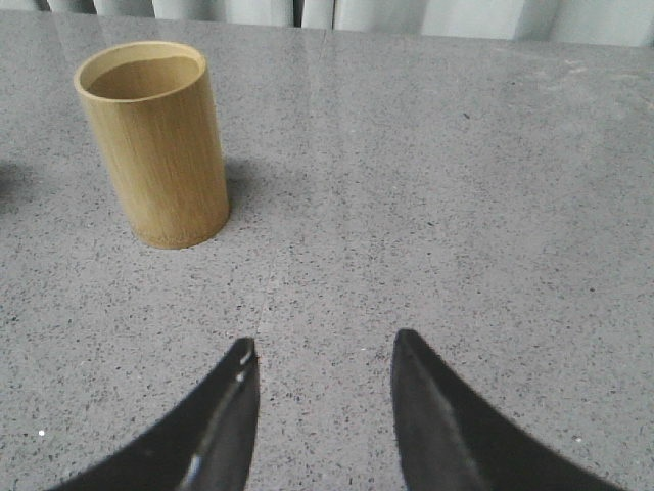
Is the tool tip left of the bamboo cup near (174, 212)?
no

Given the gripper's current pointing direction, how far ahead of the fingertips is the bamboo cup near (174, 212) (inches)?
9.5 inches

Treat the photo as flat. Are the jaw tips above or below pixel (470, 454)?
above

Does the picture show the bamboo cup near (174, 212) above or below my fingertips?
above

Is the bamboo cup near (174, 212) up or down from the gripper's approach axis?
down

